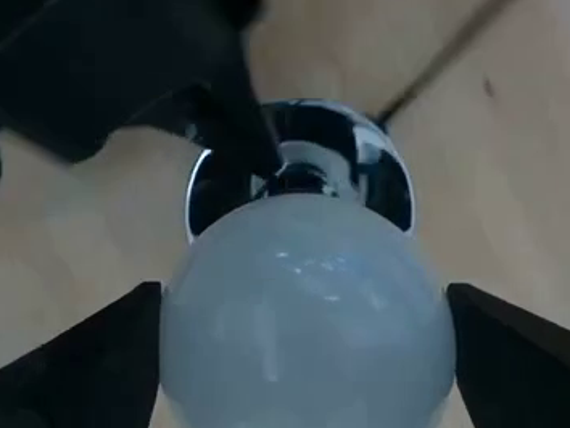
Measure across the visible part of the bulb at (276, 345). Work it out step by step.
Actual span ≈ 5.4 cm
Edges: (161, 345), (453, 345)
Span in pixels = 453 − 161 = 292 px
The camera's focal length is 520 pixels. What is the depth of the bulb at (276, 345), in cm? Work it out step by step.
Depth = focal length × actual span / span in pixels = 520 × 5.4 / 292 = 9.6 cm
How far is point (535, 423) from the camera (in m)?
0.076
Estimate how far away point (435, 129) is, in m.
0.222
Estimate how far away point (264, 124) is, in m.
0.188
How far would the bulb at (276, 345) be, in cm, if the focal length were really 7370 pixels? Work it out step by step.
Depth = focal length × actual span / span in pixels = 7370 × 5.4 / 292 = 136.3 cm
